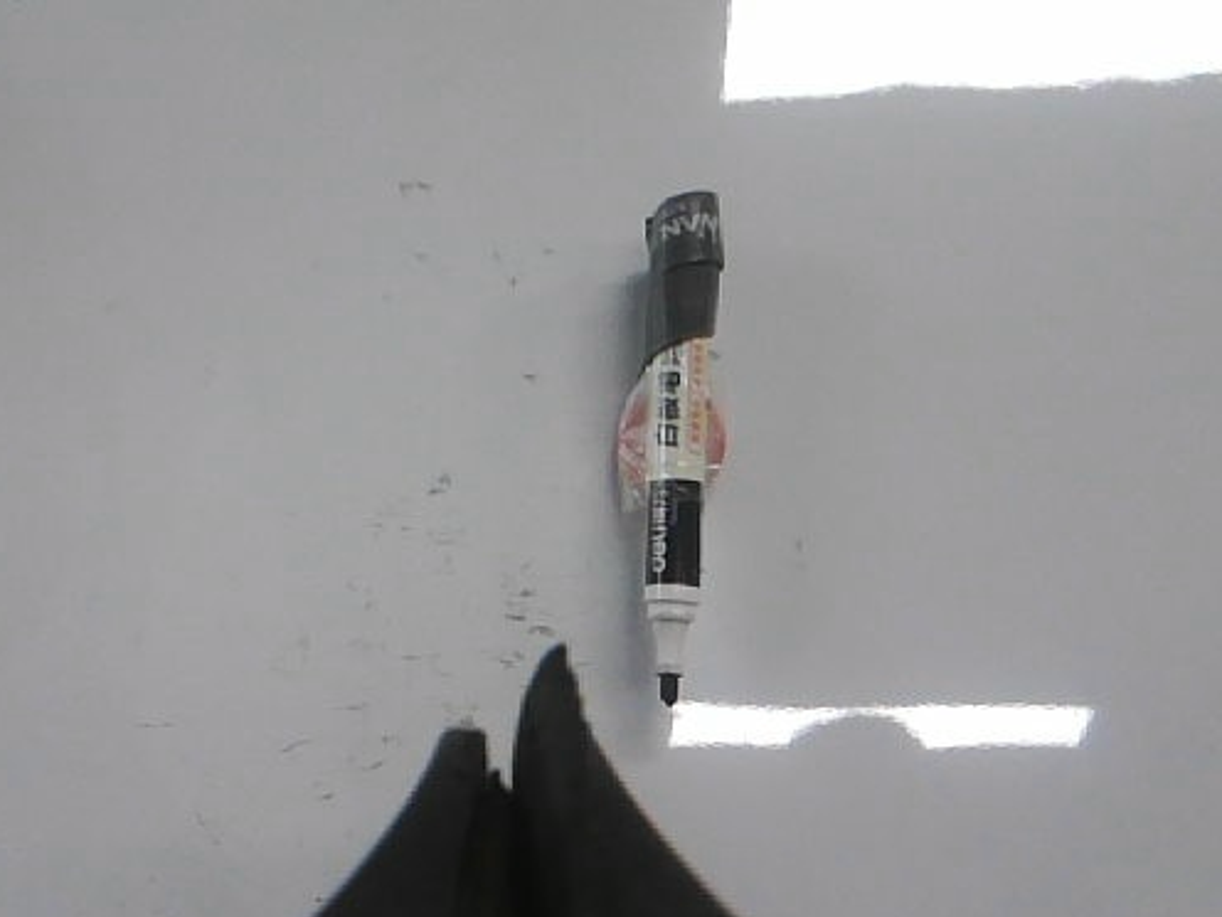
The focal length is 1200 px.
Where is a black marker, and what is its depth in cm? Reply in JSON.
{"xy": [681, 232], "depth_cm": 33.3}
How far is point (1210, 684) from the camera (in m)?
0.326
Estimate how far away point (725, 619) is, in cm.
34.0
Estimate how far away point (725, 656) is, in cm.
33.7
